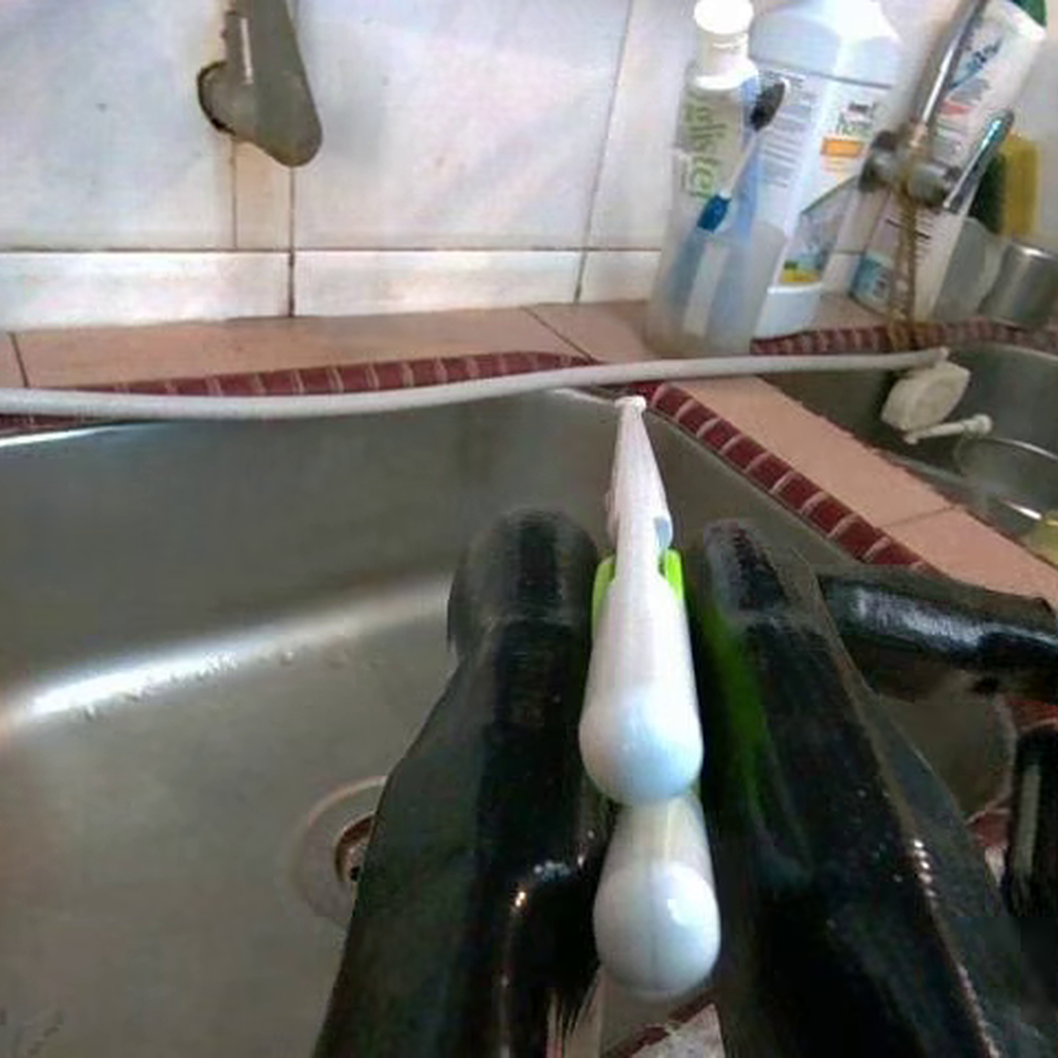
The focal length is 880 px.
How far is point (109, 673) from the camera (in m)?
0.43
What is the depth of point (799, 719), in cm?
6.6
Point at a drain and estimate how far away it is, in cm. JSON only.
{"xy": [333, 838], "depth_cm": 41.1}
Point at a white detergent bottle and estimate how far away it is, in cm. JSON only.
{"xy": [834, 49], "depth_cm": 51.0}
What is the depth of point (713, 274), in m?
0.50
